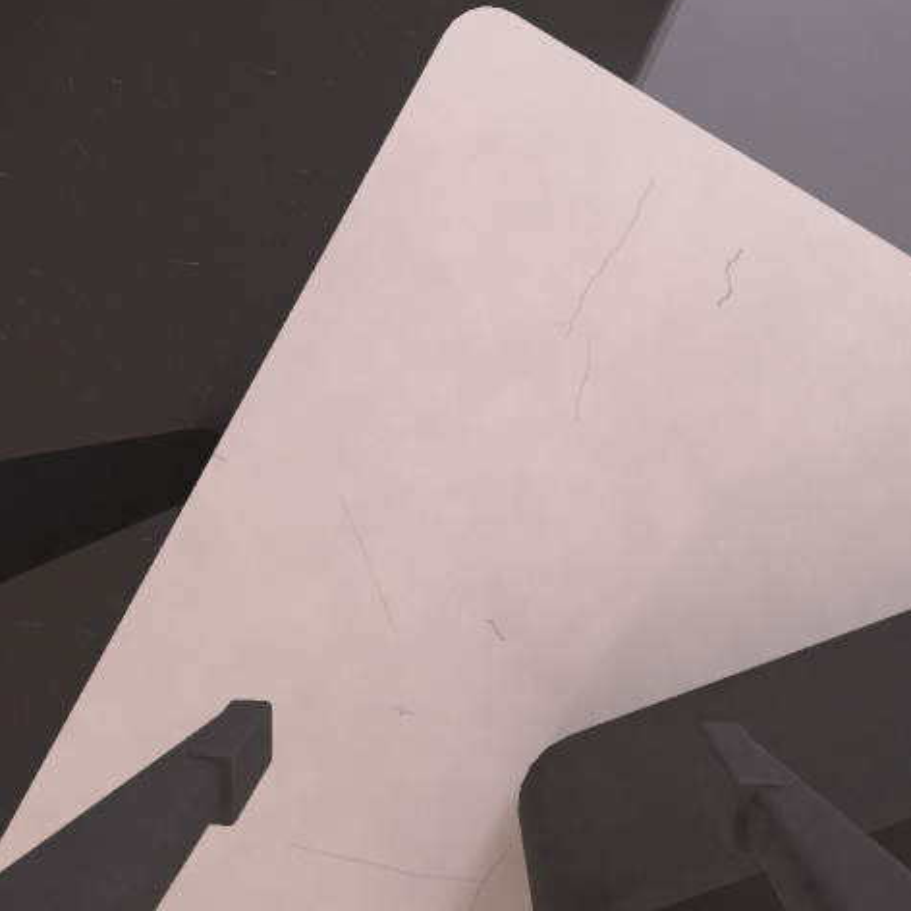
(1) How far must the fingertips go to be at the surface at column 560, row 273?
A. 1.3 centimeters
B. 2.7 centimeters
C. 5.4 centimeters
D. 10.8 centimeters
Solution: D.
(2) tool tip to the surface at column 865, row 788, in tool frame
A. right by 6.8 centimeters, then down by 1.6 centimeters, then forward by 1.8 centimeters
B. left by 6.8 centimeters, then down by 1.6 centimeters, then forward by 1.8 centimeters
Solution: A.
